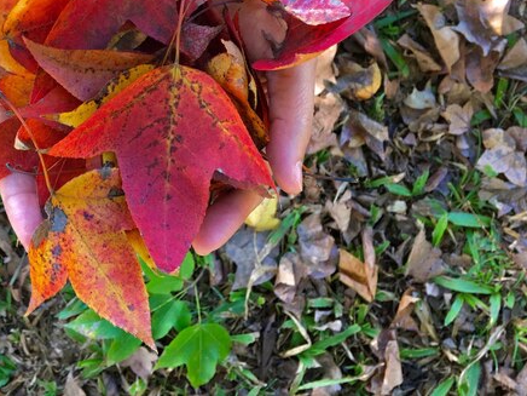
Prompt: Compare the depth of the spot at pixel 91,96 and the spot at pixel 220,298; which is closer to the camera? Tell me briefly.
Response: The spot at pixel 91,96, by the look of it.

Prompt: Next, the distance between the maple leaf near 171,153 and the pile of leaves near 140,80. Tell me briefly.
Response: My estimate is 0.035 meters.

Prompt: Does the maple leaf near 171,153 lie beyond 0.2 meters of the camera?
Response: Yes.

